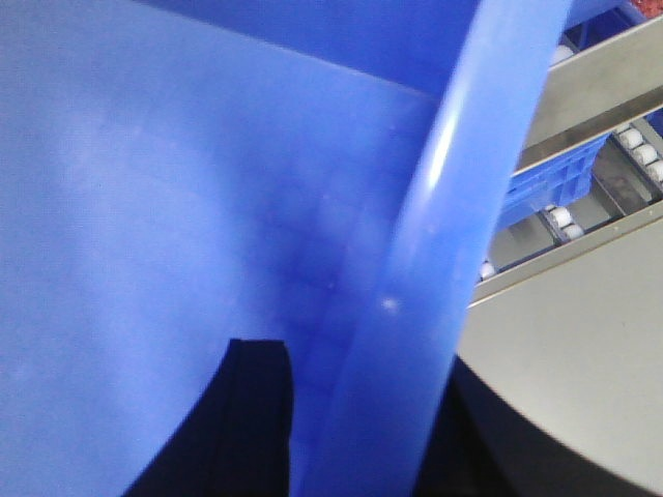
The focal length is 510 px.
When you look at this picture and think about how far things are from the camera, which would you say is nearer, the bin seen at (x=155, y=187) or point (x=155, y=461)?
I'd say point (x=155, y=461).
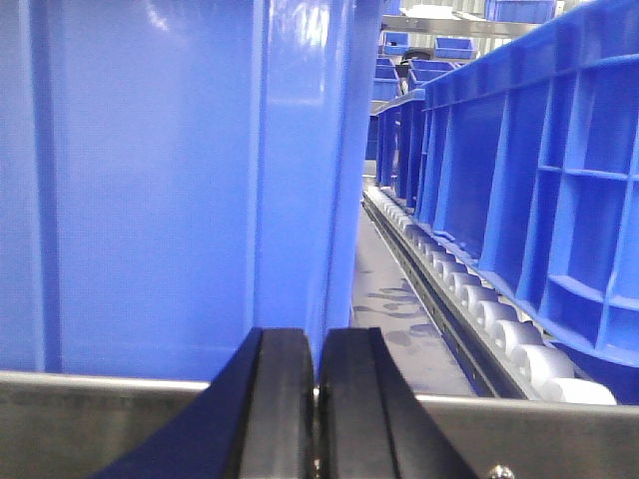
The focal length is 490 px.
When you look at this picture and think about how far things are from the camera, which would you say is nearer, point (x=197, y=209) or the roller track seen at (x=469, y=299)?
I'd say point (x=197, y=209).
